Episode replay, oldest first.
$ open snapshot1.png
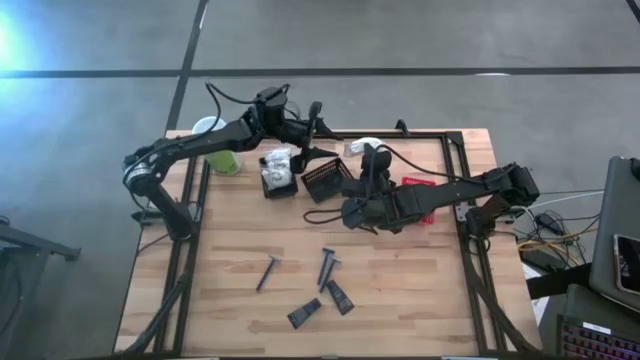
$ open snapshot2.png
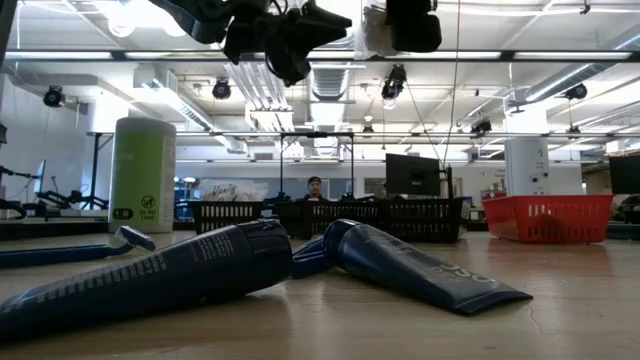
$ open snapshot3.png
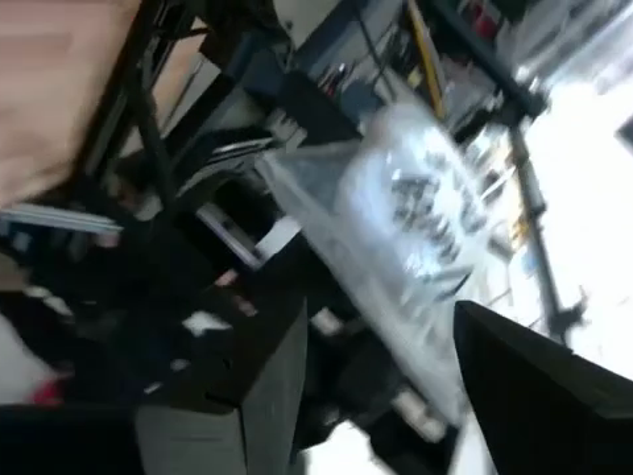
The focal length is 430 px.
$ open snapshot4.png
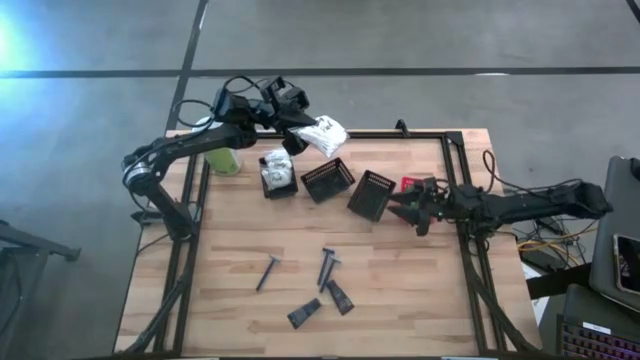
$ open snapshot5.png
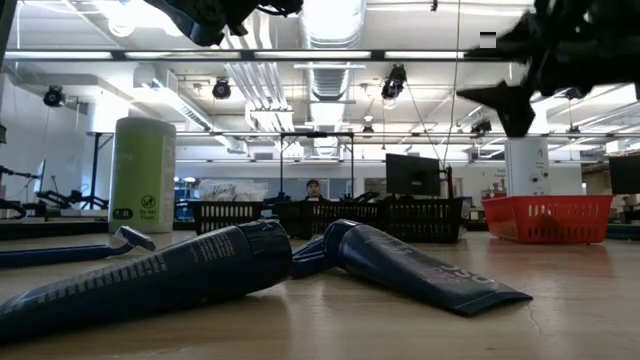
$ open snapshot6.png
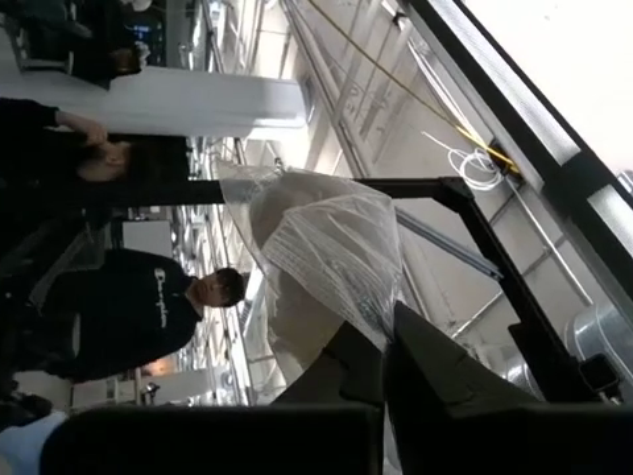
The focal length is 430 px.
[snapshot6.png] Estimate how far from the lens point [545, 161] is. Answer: I'd say 1264 mm.
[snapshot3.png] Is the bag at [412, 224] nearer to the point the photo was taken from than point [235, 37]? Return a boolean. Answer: True
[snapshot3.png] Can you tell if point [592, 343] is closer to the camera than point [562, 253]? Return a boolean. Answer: True
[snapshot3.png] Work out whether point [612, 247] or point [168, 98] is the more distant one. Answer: That would be point [612, 247].
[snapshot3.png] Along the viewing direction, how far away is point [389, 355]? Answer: Approximately 193 mm.
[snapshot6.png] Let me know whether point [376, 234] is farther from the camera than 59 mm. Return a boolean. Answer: True
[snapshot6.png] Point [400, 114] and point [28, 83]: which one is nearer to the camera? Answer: Point [400, 114].
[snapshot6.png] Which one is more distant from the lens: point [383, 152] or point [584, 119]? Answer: Point [383, 152] is further away.
